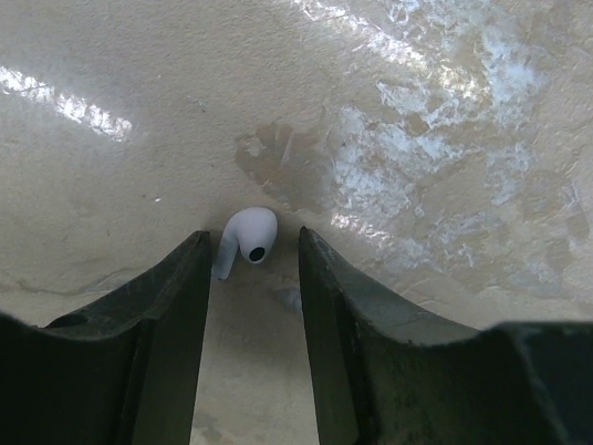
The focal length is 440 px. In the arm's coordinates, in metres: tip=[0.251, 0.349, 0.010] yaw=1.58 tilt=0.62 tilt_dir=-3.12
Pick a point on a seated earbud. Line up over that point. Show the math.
Seated earbud: at (250, 229)
Spot straight below the gripper: (251, 238)
Gap right in the image ≈ 0.000 m
Gap up in the image ≈ 0.005 m
Image right, in the arm's axes = (cos(yaw), sin(yaw)) = (cos(1.58), sin(1.58)) = (-0.009, 1.000)
Image up, in the arm's axes = (-sin(yaw), cos(yaw)) = (-1.000, -0.009)
Move = gap right · image right + gap up · image up = 0.000 · (-0.009, 1.000) + 0.005 · (-1.000, -0.009) = (-0.005, 0.000) m
New position = tip + move = (0.251, 0.349) + (-0.005, 0.000) = (0.246, 0.349) m
Distance to move = √((-0.005)² + 0.000²) = 0.005 m
Lined up to begin with (within 0.02 m)? 0.005 < 0.02, so yes
